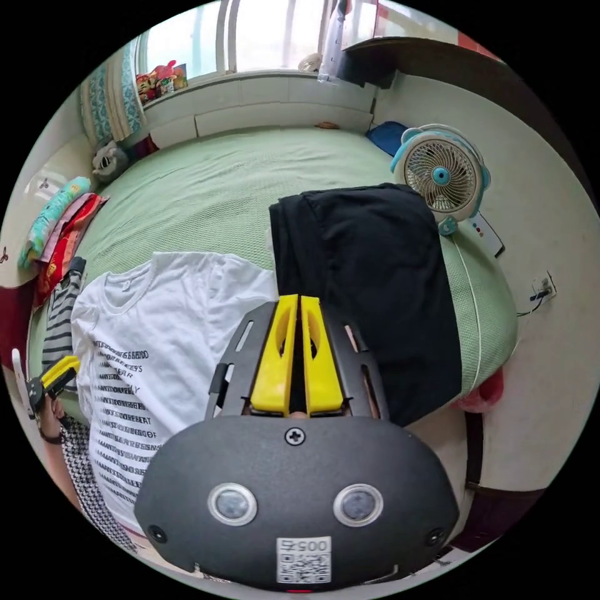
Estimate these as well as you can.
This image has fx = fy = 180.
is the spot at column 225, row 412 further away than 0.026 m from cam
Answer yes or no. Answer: Yes
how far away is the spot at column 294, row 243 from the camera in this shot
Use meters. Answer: 0.226 m from the camera.
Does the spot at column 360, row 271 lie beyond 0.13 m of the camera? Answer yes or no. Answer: Yes
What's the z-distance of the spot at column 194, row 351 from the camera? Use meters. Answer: Roughly 0.266 m.
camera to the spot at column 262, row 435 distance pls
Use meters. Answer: About 0.045 m from the camera.
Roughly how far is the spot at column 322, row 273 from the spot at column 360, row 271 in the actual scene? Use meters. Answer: Somewhere around 0.051 m.
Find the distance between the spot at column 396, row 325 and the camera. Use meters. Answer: I'd say 0.197 m.
